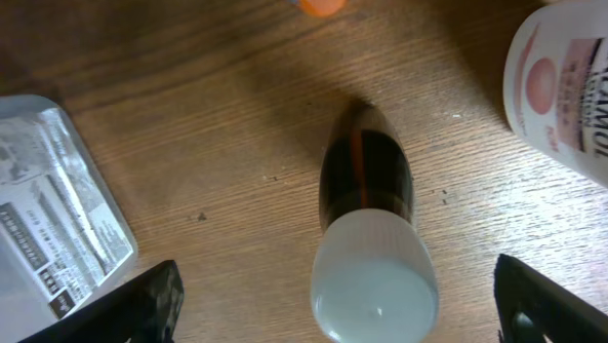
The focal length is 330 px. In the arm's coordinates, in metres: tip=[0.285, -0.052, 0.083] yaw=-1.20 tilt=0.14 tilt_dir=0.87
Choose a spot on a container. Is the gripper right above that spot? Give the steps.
Container: pixel (67, 239)
Where the gripper would land: (324, 279)
Offset right in the image ~ -0.126 m
Offset up in the image ~ -0.022 m (measured parallel to the ground, though from here the point appears above the landing spot)
Image right, in the arm's axes = (cos(yaw), sin(yaw)) = (cos(-1.20), sin(-1.20)) = (0.362, -0.932)
Image up, in the arm's axes = (-sin(yaw), cos(yaw)) = (0.932, 0.362)
Move = offset right * image right + offset up * image up = -0.126 * (0.362, -0.932) + (-0.022) * (0.932, 0.362) = (-0.066, 0.109) m
Target = tip + move = (0.285, -0.052) + (-0.066, 0.109) = (0.219, 0.057) m
Distance to move = sqrt((-0.066)**2 + 0.109**2) = 0.127 m
Lined up (within 0.02 m)? 0.127 >= 0.02, so no
